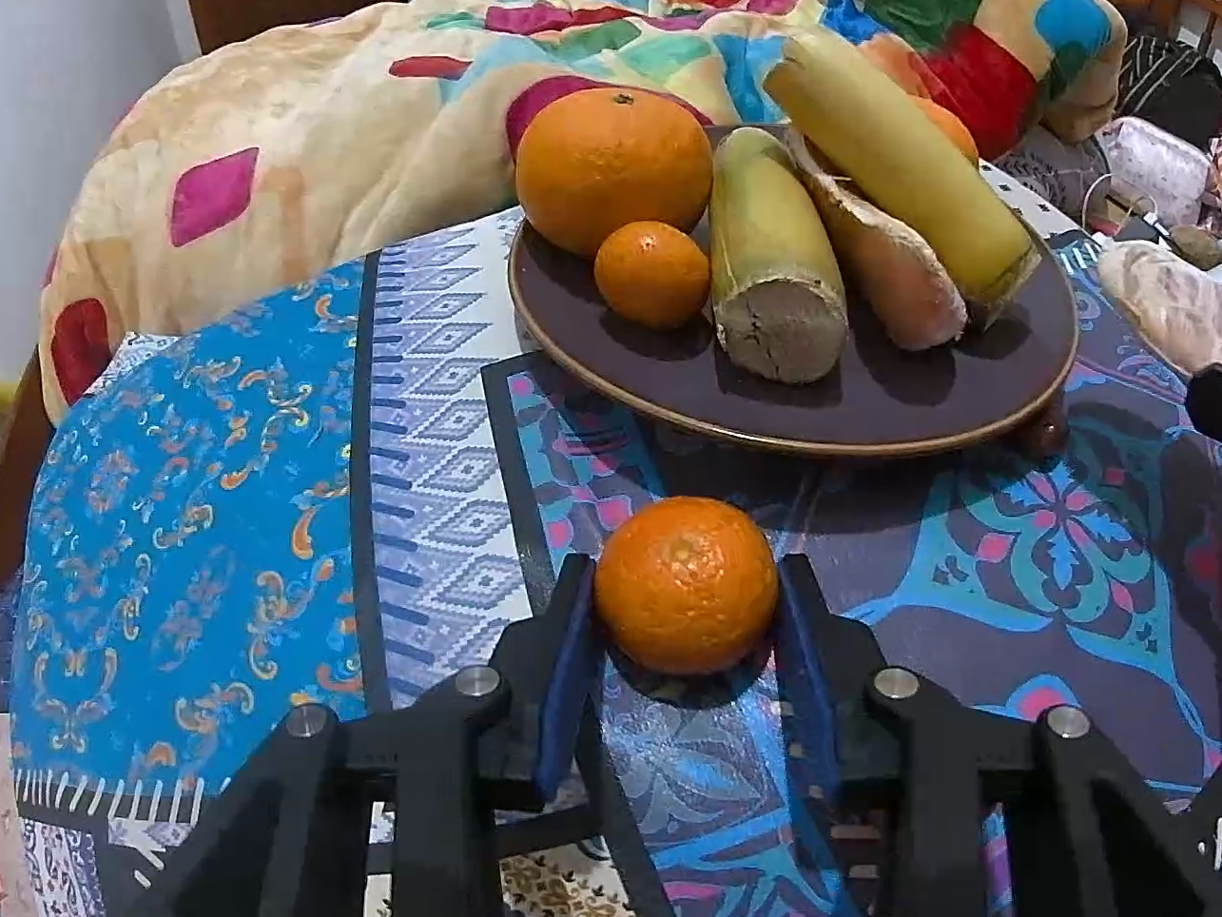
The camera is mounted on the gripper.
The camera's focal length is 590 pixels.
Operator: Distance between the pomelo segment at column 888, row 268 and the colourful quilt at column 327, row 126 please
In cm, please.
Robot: Looks like 45.1cm.
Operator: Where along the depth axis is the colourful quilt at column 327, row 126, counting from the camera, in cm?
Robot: Approximately 35.9cm.
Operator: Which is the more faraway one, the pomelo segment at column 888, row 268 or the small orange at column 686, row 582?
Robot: The pomelo segment is further.
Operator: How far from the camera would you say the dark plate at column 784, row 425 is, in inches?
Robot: Approximately 5.5in.
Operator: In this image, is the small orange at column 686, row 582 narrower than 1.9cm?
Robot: no
